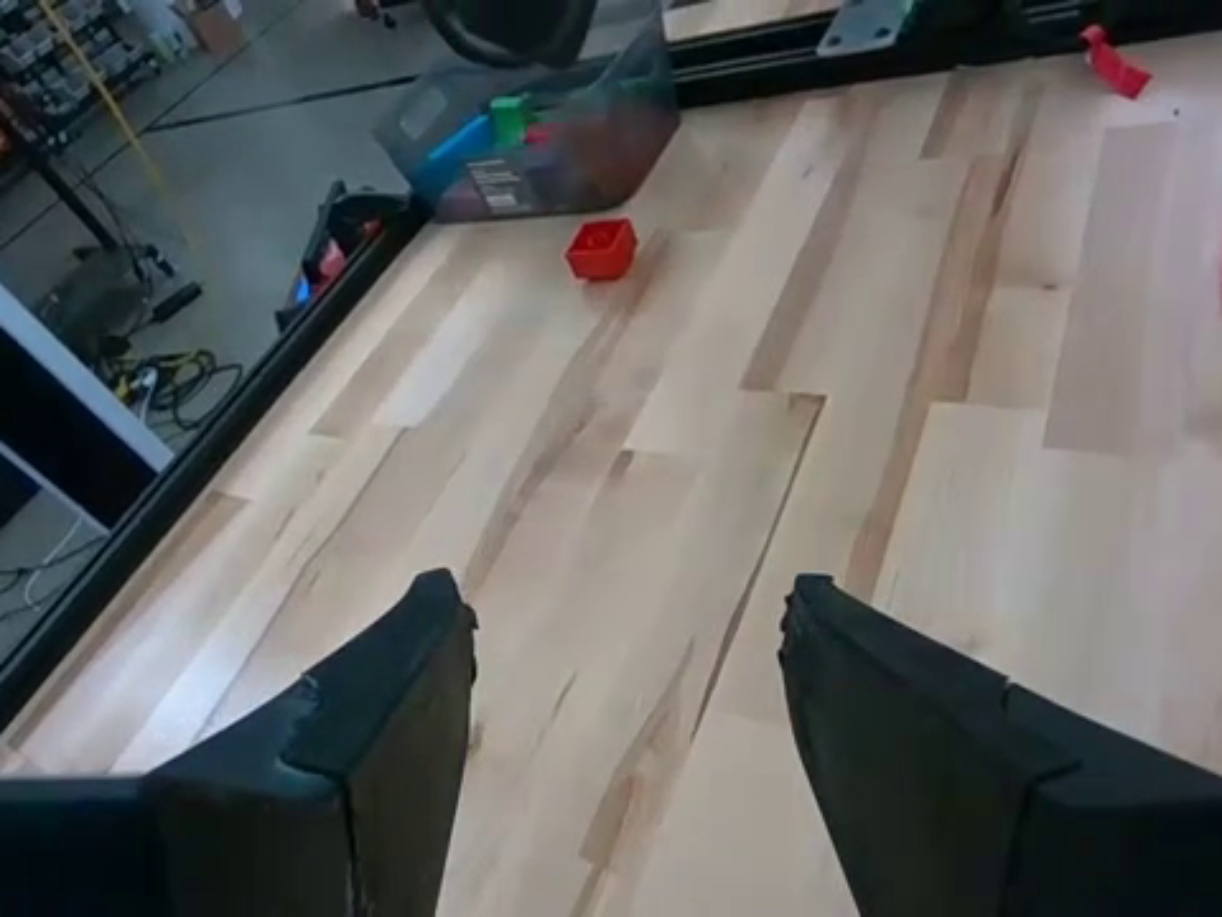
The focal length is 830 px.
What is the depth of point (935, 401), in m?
0.345
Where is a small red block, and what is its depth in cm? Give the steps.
Position in the image: (602, 253)
Opposite edges: (568, 249), (635, 249)
Apparent span = 635 - 568 = 67 px
Real span ~ 4.0 cm
Depth = focal length * real span / apparent span = 830 * 4.0 / 67 = 49.6 cm
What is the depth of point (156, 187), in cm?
381.8
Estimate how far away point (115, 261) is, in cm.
317.8
